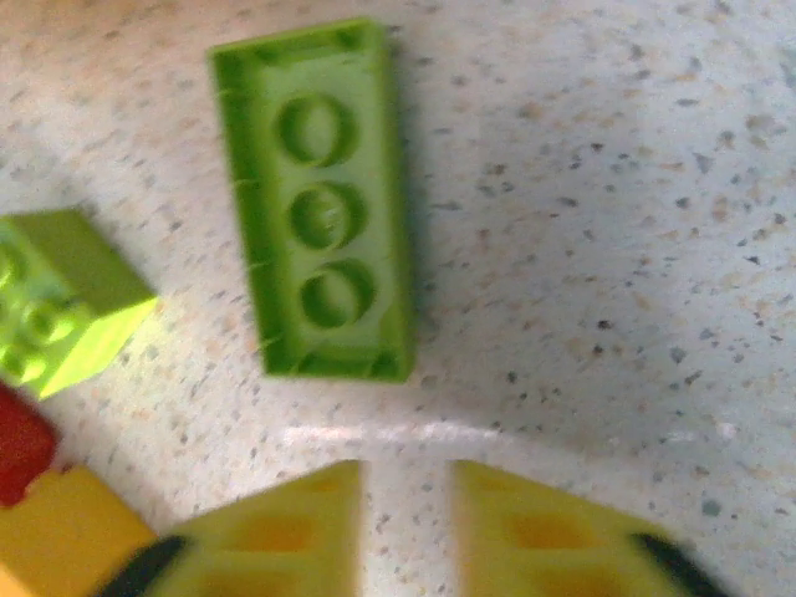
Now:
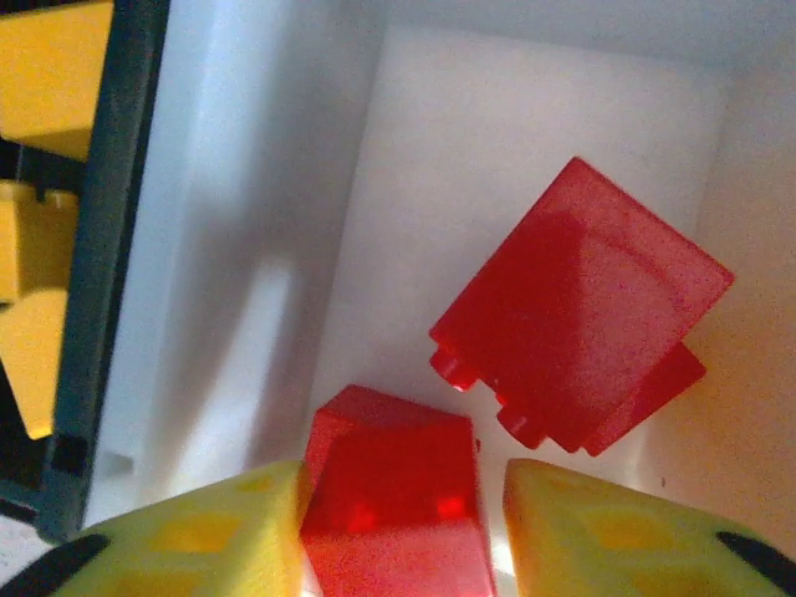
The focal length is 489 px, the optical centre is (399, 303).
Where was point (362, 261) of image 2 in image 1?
out of view
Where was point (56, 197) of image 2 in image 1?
out of view
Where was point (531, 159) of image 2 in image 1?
out of view
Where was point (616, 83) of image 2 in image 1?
out of view
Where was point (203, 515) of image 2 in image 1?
on the gripper
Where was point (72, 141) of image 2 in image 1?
out of view
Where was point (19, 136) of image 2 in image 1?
out of view
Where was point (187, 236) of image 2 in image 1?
out of view
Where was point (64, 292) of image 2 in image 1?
out of view
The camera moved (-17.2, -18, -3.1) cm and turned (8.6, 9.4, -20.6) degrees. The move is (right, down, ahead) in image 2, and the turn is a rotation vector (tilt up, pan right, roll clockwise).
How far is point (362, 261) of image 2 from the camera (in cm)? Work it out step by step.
In image 1: out of view, so can't triangulate
Estimated depth ≈ 15.0 cm
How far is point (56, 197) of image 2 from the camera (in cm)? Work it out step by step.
In image 1: out of view, so can't triangulate
Estimated depth ≈ 15.0 cm
